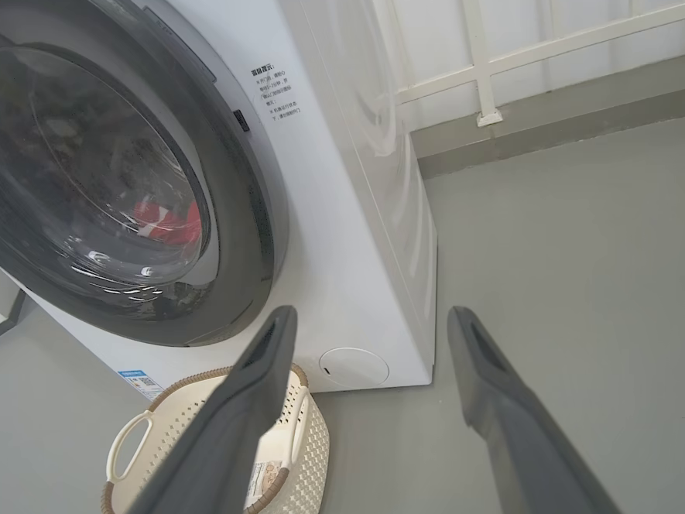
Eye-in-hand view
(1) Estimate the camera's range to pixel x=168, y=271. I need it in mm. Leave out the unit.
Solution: 526
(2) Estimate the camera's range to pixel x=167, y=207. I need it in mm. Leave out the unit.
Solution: 568
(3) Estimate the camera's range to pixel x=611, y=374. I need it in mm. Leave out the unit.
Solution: 487
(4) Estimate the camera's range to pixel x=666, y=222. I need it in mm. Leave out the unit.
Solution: 649
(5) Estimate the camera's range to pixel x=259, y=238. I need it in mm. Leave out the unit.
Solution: 381
